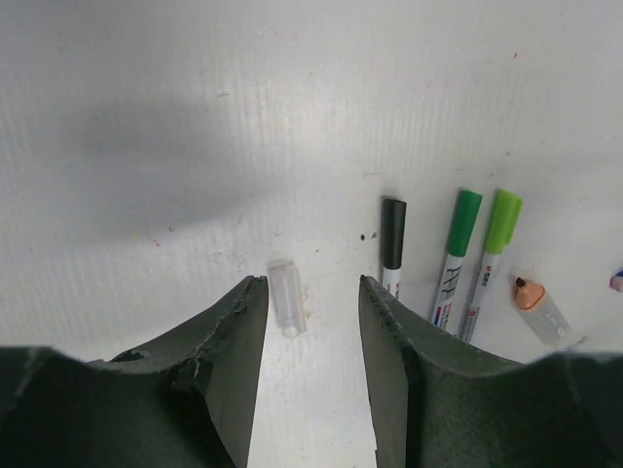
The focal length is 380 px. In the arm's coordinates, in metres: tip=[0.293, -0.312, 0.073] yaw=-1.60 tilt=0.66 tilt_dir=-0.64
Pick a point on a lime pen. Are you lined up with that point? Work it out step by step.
Lime pen: at (507, 209)
Where the gripper would land if lowered straight down: (270, 239)
Offset right in the picture ≈ 0.150 m
Offset up in the picture ≈ 0.003 m
Picture right, in the arm's axes = (cos(yaw), sin(yaw)) = (cos(-1.60), sin(-1.60)) = (-0.029, -1.000)
Picture up, in the arm's axes = (-sin(yaw), cos(yaw)) = (1.000, -0.029)
Move = offset right × picture right + offset up × picture up = 0.150 × (-0.029, -1.000) + 0.003 × (1.000, -0.029) = (-0.001, -0.150) m
Goal = tip + move = (0.293, -0.312) + (-0.001, -0.150) = (0.292, -0.462) m
Length of the move = √((-0.001)² + (-0.150)²) = 0.150 m
Lined up (within 0.02 m)? 0.150 ≥ 0.02, so no
